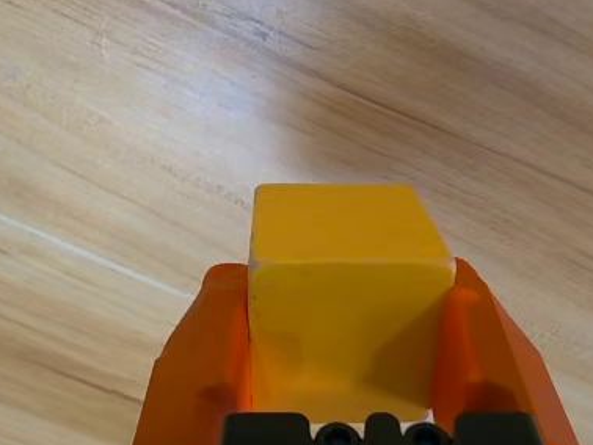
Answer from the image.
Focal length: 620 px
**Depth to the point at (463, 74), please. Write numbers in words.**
Eight inches

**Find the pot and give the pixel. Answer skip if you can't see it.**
skip

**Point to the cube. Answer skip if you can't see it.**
(347, 311)

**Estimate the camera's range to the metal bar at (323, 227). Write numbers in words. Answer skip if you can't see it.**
skip

